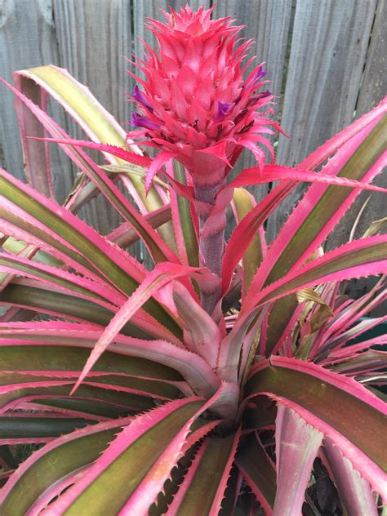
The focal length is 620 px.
Prompt: Find the real distance, not the image one, between point (338, 407) and the pink striped leaf seen at (135, 463).
a. 843 millimetres b. 271 millimetres c. 478 millimetres d. 154 millimetres
Response: d

Prompt: Can you measure point (202, 41) to point (223, 47)? Answer in mm. Roughly is fine.
Response: 18 millimetres

Prompt: How much distance separates the camera from the pink striped leaf seen at (135, 463)?
a. 120 millimetres b. 821 millimetres c. 228 millimetres d. 433 millimetres
Response: d

Prompt: Can you tell how far point (338, 407) is from the camera?
a. 229 millimetres b. 163 millimetres c. 323 millimetres d. 455 millimetres
Response: d

Prompt: What is the depth value of point (149, 438)?
a. 686 millimetres b. 311 millimetres c. 1018 millimetres d. 462 millimetres
Response: d

Prompt: How far away does point (223, 47) sit from the point where this was shot?
a. 415 millimetres b. 689 millimetres
Response: a

